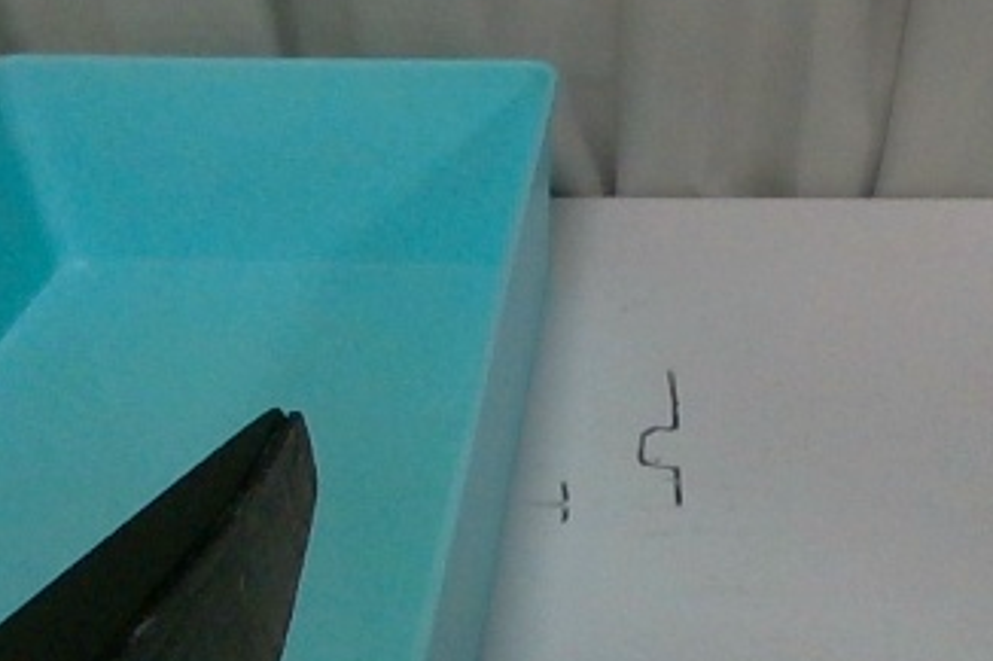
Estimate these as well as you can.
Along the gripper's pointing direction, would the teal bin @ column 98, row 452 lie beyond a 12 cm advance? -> yes
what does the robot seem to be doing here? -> the gripper seems to be reaching over an open container, maybe to drop something in or pick something up, but it's hard to be sure from one photo.
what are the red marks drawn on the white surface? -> the marks on the white surface are actually black, and they look like a few short hand-drawn lines.
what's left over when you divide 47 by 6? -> a remainder of 5
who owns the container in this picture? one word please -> unknown
